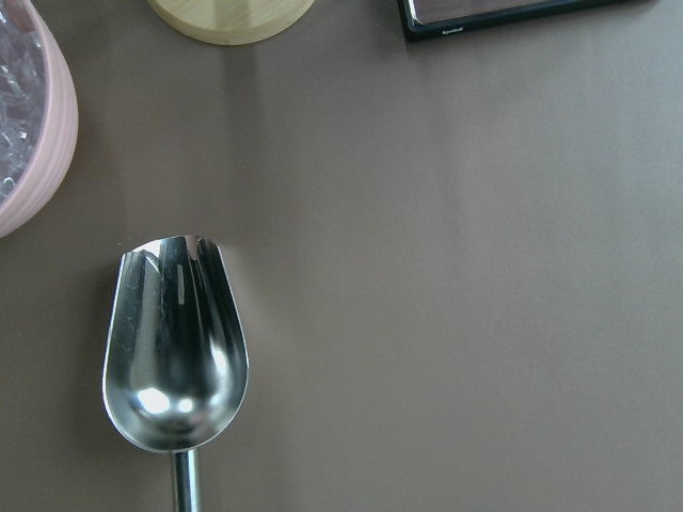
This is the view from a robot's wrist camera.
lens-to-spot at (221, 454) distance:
36.4 cm
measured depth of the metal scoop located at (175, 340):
34.3 cm
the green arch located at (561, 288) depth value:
not found
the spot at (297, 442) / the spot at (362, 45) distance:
30.2 cm
